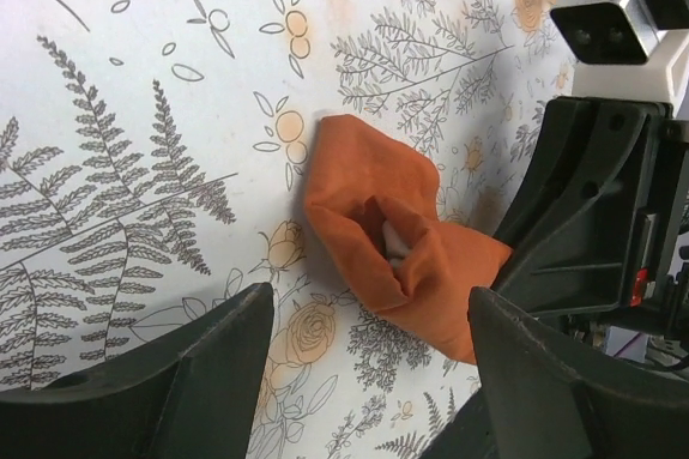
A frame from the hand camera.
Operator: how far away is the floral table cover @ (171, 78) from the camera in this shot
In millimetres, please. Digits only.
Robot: 139
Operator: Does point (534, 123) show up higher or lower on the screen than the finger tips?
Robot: higher
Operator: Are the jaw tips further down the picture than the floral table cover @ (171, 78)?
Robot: yes
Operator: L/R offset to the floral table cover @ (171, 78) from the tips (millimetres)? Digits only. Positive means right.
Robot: -59
